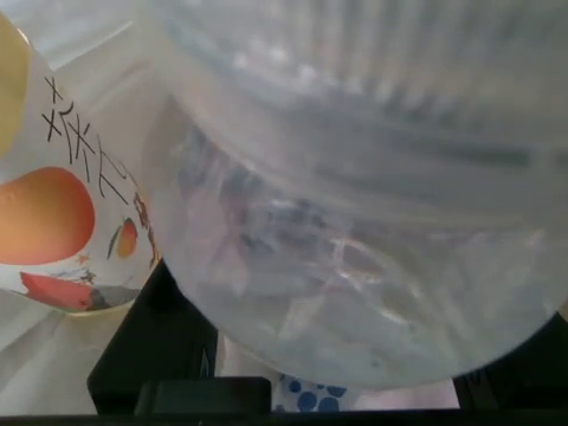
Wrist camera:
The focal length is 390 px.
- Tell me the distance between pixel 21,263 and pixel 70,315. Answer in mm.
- Around 69mm.
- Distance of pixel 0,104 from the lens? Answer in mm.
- Around 100mm.
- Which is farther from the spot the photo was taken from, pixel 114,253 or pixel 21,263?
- Pixel 114,253.
